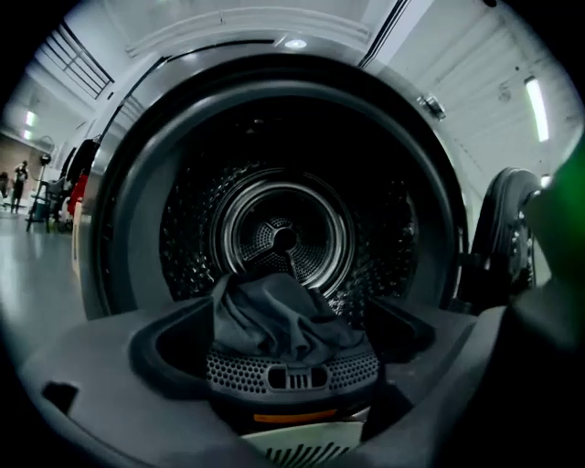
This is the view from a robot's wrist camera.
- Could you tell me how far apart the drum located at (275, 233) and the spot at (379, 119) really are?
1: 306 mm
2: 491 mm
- 2: 491 mm
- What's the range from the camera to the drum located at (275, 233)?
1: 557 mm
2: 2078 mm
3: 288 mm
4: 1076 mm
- 1: 557 mm
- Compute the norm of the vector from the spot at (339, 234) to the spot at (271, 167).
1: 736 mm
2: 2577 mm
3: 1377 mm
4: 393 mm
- 4: 393 mm
